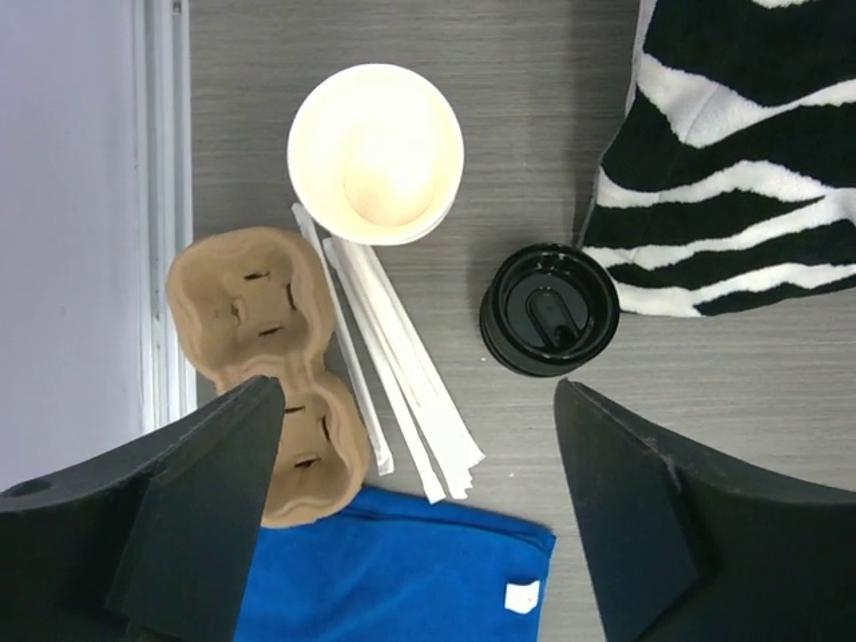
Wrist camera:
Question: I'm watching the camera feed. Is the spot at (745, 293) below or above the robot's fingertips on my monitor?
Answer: Above.

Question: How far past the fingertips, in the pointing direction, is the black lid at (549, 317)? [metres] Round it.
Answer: Roughly 0.16 m.

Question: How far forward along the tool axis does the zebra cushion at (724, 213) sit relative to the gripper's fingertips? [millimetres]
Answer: Roughly 188 mm.

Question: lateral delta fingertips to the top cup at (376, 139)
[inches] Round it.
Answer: 1 in left.

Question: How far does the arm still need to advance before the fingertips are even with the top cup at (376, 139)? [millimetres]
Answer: Roughly 173 mm.

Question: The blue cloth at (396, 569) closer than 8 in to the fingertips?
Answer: No.

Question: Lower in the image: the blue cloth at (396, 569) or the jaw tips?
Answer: The blue cloth at (396, 569).

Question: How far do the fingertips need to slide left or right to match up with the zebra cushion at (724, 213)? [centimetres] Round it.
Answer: 20 cm right.

